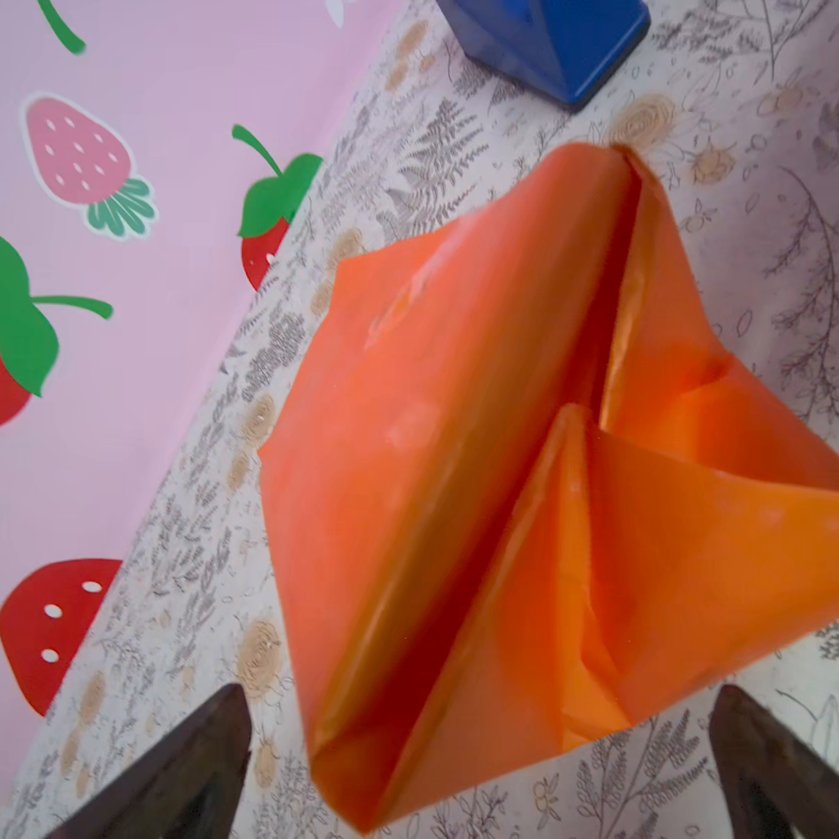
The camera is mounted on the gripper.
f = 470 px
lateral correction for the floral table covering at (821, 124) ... Right.
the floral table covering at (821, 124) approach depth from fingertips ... 6.6 inches.
